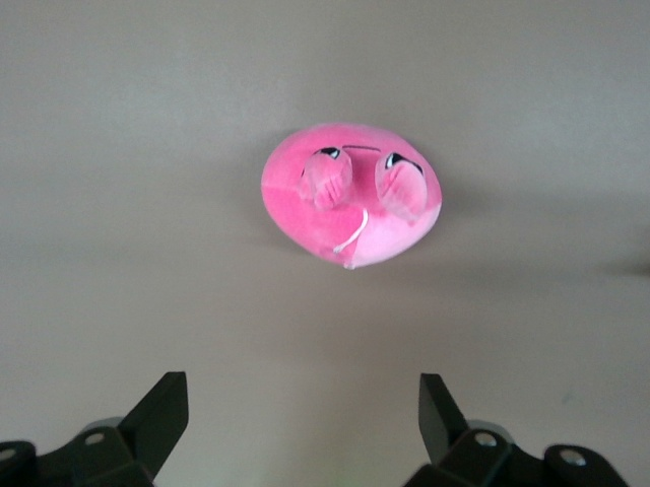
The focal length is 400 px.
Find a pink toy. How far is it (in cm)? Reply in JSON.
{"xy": [348, 190], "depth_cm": 33.2}
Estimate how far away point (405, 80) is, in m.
0.459
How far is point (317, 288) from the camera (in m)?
0.528
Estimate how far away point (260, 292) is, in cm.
53.2
